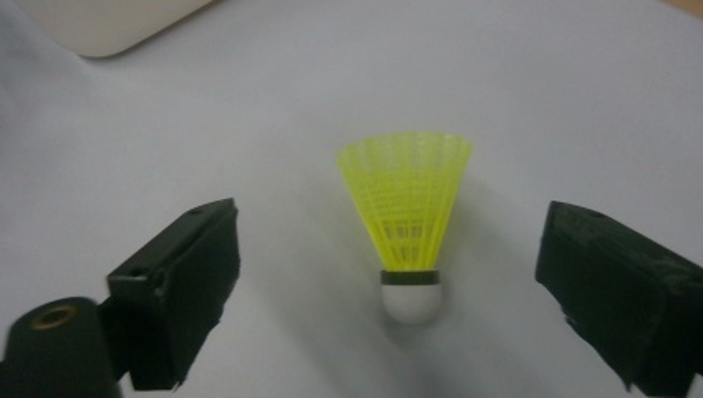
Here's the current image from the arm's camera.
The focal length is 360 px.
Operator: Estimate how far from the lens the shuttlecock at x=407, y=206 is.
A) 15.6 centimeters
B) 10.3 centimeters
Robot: A
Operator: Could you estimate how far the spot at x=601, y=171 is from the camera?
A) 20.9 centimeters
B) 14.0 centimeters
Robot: A
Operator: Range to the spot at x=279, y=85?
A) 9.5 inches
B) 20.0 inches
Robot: A
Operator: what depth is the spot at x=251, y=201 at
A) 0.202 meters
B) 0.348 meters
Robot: A
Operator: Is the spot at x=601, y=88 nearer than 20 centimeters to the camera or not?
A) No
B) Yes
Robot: A
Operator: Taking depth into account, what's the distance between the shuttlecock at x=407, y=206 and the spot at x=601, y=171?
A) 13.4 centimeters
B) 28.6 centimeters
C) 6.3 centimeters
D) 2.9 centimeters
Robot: A
